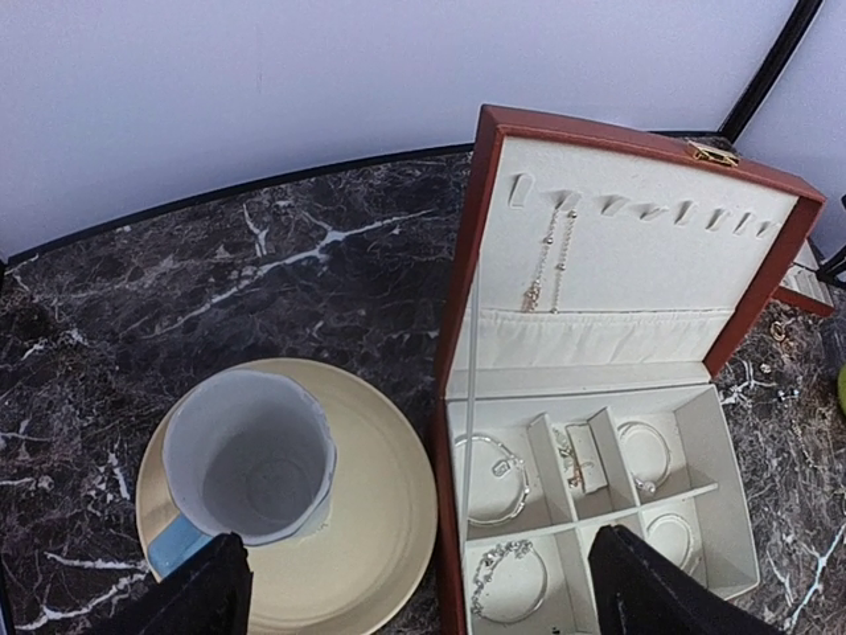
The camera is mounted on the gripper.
Distance and direction, both horizontal and vertical, from the gripper's aim to the beige saucer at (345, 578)?
Answer:
Left by 4.6 centimetres; down by 17.1 centimetres
Is the mug less than 9 centimetres away from the gripper tips or not?
Answer:
No
TCP to the box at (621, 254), side/vertical/depth components?
Answer:
Right by 11.4 centimetres; up by 2.5 centimetres; forward by 16.7 centimetres
